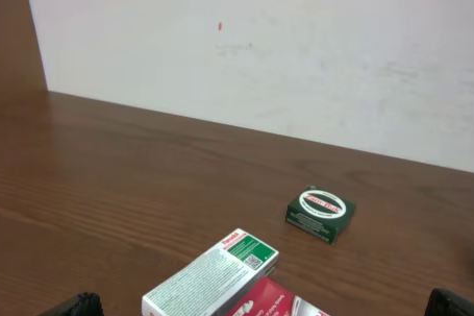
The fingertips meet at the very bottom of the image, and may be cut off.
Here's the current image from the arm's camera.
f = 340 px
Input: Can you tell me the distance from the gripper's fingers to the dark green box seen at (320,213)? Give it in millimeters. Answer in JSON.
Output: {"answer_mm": 297}
